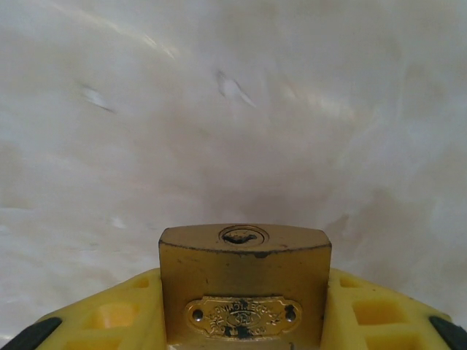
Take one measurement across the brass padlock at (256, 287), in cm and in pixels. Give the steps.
True size ~ 4.5 cm
Opposite edges: (163, 287), (326, 287)
Size in pixels = 326 - 163 = 163 px
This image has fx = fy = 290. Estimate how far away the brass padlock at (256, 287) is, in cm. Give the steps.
Depth = focal length * true size / size in pixels = 290 * 4.5 / 163 = 8.0 cm
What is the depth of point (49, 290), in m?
0.15
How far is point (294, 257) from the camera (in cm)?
7.5
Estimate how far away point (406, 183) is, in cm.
12.1
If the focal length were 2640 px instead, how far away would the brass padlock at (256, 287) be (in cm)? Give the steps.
Depth = focal length * true size / size in pixels = 2640 * 4.5 / 163 = 72.9 cm
